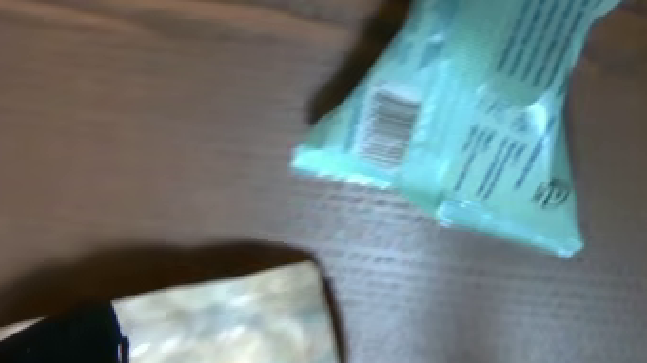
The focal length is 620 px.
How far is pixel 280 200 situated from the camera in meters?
0.215

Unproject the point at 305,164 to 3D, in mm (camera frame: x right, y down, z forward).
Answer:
(-5, -5, 189)

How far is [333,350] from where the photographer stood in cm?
22.1

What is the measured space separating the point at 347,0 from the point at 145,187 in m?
0.095

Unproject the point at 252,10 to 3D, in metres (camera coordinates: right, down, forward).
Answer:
(-0.022, -0.053, 0.191)

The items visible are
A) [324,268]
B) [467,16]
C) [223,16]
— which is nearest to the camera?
[467,16]

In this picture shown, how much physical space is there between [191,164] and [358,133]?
71 millimetres

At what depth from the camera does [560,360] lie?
222 millimetres

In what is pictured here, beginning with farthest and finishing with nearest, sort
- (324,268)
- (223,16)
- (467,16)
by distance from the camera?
(324,268) → (223,16) → (467,16)

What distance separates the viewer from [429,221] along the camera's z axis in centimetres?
20.9

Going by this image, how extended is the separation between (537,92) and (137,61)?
128 mm

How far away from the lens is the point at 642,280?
205 millimetres

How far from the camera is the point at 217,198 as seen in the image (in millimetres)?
219

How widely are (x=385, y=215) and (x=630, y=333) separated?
0.099m

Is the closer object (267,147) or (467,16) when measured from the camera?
(467,16)

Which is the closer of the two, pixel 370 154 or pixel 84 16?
pixel 370 154

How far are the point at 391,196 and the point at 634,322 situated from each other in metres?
0.099

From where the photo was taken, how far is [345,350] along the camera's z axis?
0.771 feet

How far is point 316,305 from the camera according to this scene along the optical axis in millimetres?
218

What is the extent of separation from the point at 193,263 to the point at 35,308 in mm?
65

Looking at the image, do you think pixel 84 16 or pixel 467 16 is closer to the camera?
pixel 467 16

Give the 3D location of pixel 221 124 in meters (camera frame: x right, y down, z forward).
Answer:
(-0.033, -0.019, 0.208)

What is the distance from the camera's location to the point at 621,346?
216 millimetres
